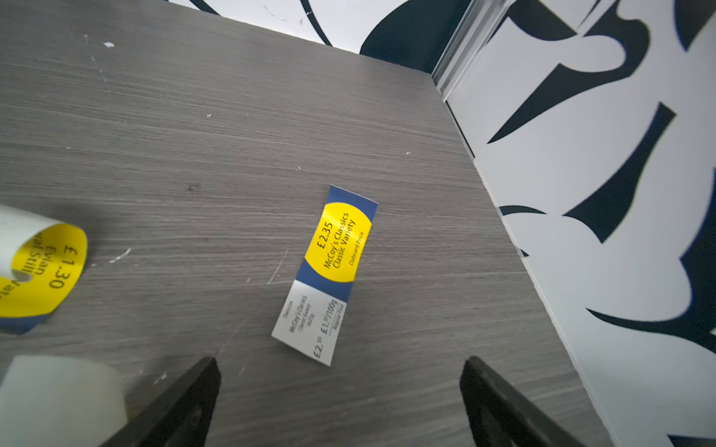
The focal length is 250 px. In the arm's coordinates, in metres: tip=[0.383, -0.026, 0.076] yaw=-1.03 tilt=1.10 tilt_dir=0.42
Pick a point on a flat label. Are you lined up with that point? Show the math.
Flat label: pixel (326, 272)
Where the gripper would land if it went straight down: (319, 385)
Error right in the picture ≈ 0.000 m
Error up in the picture ≈ 0.064 m
Picture right, in the arm's axes = (cos(yaw), sin(yaw)) = (cos(-1.03), sin(-1.03)) = (0.515, -0.857)
Picture up, in the arm's axes = (-sin(yaw), cos(yaw)) = (0.857, 0.515)
Move = error right * picture right + error up * picture up = 0.000 * (0.515, -0.857) + 0.064 * (0.857, 0.515) = (0.055, 0.033) m
Goal = tip + move = (0.383, -0.026) + (0.055, 0.033) = (0.438, 0.007) m
Length of the move = sqrt(0.055^2 + 0.033^2) = 0.064 m
Lined up (within 0.02 m)? 0.064 >= 0.02, so no
